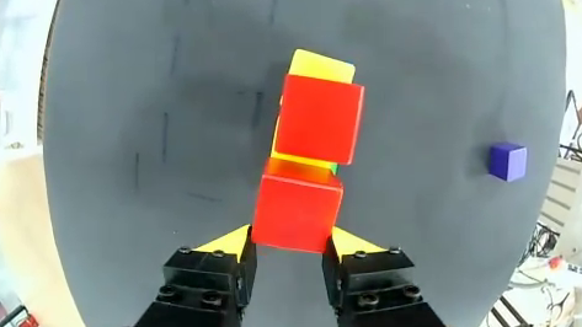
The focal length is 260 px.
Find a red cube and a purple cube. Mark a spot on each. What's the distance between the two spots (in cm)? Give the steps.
Red cube: at (299, 196), depth ~ 9.2 cm
Purple cube: at (507, 156), depth ~ 17.7 cm
Offset across the image ~ 20.1 cm
Depth offset = 17.7 - 9.2 = 8.5 cm
Distance = sqrt(offset across the image**2 + depth offset**2) = sqrt(20.1**2 + 8.5**2) = 21.8 cm
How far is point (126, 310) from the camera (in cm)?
25.2
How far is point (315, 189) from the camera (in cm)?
9.1
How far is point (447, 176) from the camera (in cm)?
21.0
